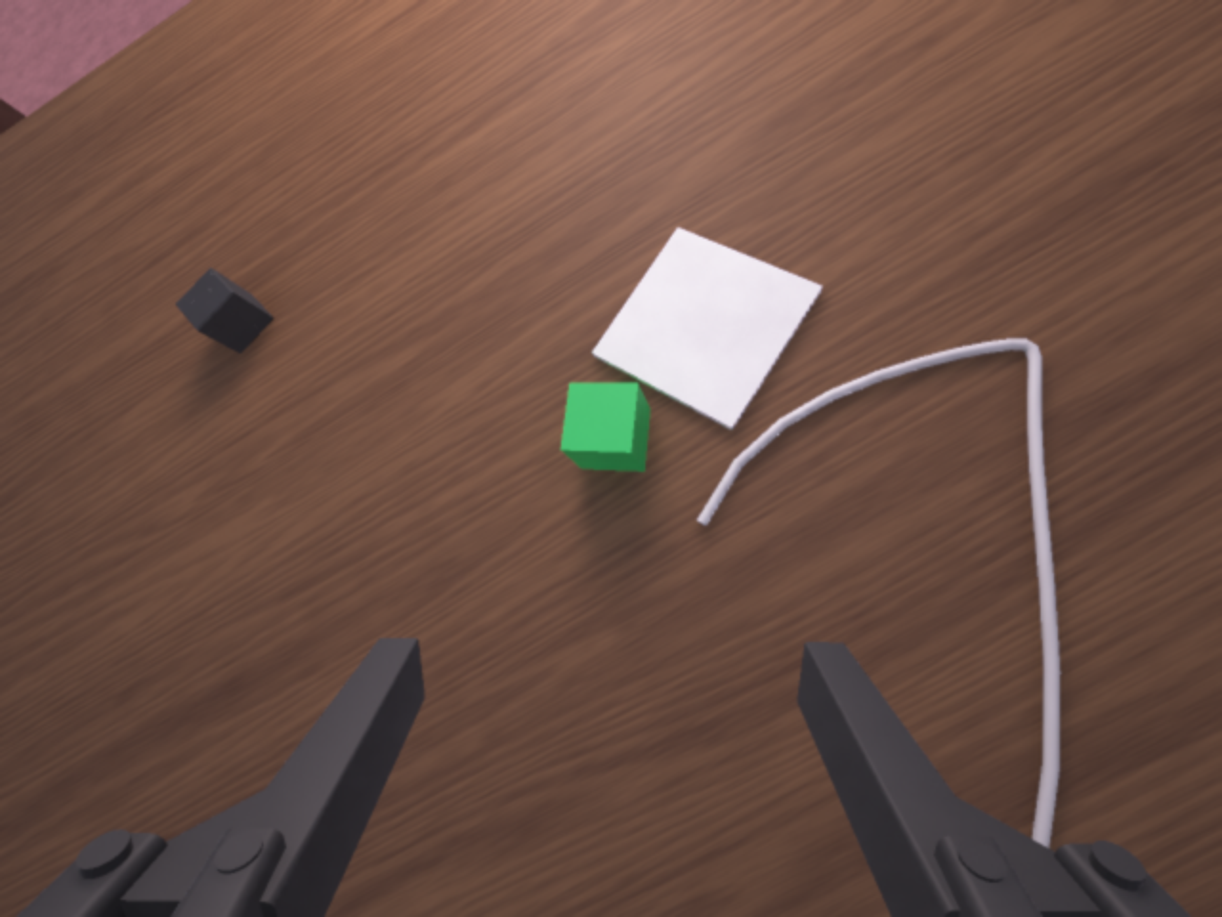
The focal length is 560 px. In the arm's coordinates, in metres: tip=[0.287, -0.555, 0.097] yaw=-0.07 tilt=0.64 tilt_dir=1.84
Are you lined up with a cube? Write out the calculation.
Cube: at (606, 426)
Spot straight below the gripper: (697, 643)
Gap right in the picture ≈ -0.037 m
Gap up in the picture ≈ 0.101 m
Picture right, in the arm's axes = (cos(yaw), sin(yaw)) = (cos(-0.07), sin(-0.07)) = (0.998, -0.070)
Picture up, in the arm's axes = (-sin(yaw), cos(yaw)) = (0.070, 0.998)
Move = gap right × picture right + gap up × picture up = -0.037 × (0.998, -0.070) + 0.101 × (0.070, 0.998) = (-0.030, 0.103) m
New position = tip + move = (0.287, -0.555) + (-0.030, 0.103) = (0.257, -0.452) m
Length of the move = √((-0.030)² + 0.103²) = 0.107 m
Lined up (within 0.02 m)? 0.107 ≥ 0.02, so no
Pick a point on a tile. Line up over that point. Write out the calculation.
Tile: at (707, 325)
Spot straight below the gripper: (697, 643)
Gap right in the picture ≈ 0.011 m
Gap up in the picture ≈ 0.166 m
Picture right, in the arm's axes = (cos(yaw), sin(yaw)) = (cos(-0.07), sin(-0.07)) = (0.998, -0.070)
Picture up, in the arm's axes = (-sin(yaw), cos(yaw)) = (0.070, 0.998)
Move = gap right × picture right + gap up × picture up = 0.011 × (0.998, -0.070) + 0.166 × (0.070, 0.998) = (0.023, 0.165) m
New position = tip + move = (0.287, -0.555) + (0.023, 0.165) = (0.310, -0.390) m
Length of the move = √(0.023² + 0.165²) = 0.167 m
Lined up before the move (within 0.02 m)? 0.167 ≥ 0.02, so no
